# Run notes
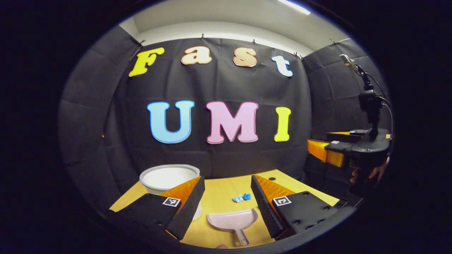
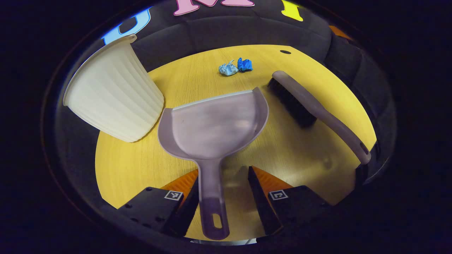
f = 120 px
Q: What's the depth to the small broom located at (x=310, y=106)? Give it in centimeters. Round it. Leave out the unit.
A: 14
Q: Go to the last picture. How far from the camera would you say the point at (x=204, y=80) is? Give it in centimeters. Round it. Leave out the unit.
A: 30
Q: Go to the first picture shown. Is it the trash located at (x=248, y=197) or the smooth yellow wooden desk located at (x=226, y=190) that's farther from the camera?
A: smooth yellow wooden desk
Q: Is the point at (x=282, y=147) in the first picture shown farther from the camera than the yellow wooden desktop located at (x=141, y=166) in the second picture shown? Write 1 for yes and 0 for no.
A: 1
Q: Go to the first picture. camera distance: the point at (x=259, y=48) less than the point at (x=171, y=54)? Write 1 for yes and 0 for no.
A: 0
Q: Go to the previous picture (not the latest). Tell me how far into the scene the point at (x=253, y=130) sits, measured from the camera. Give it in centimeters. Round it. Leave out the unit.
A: 75
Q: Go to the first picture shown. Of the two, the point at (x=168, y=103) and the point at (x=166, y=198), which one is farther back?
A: point at (x=168, y=103)
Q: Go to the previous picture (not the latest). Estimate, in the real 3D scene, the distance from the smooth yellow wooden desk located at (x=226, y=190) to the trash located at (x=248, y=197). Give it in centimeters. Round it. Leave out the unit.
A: 15
